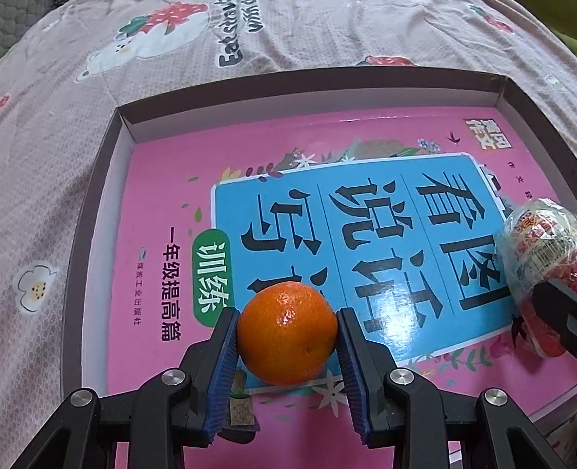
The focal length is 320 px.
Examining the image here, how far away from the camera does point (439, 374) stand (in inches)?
4.62

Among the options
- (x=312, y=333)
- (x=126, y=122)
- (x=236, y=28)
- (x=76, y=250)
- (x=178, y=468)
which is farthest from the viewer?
(x=236, y=28)

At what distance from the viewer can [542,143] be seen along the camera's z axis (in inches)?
6.64

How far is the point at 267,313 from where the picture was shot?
0.10 metres

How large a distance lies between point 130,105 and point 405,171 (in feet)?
0.59

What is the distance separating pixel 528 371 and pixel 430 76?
197 millimetres

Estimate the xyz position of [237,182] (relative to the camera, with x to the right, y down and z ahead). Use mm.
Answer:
(-29, -29, 174)

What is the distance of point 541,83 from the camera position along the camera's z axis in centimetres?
23.1

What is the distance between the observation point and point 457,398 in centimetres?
6.9

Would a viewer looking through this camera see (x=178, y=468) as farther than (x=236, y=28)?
No

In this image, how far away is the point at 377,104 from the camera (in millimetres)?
199

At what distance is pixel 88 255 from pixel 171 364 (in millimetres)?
67

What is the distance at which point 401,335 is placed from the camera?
12.8cm

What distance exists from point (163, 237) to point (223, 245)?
0.04m

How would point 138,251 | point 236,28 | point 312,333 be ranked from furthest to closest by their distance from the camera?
point 236,28 → point 138,251 → point 312,333

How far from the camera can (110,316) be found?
136mm

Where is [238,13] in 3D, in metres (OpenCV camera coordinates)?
(-0.056, -0.245, 0.287)

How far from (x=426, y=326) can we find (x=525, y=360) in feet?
0.20

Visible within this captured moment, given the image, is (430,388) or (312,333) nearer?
(430,388)

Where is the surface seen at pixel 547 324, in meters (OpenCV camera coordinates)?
(0.104, 0.036, 0.092)

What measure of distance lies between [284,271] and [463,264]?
91mm

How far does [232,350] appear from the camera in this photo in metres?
0.10

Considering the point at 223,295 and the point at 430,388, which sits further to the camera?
the point at 223,295
